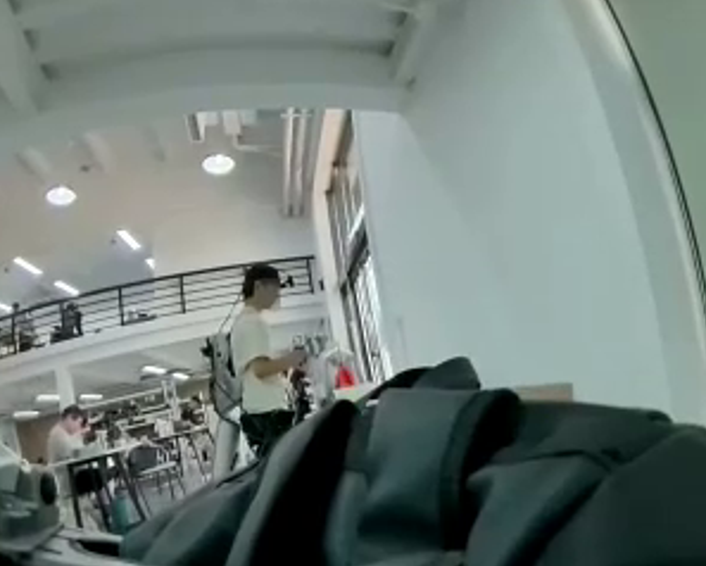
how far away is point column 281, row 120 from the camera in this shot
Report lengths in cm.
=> approx. 602.8 centimetres
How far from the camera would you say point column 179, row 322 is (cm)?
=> approx. 671.7 centimetres
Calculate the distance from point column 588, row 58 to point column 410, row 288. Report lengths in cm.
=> approx. 166.7 centimetres
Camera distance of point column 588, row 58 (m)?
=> approx. 0.815 metres
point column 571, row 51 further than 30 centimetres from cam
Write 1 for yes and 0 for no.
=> 1
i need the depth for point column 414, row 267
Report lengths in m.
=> approx. 2.197 metres
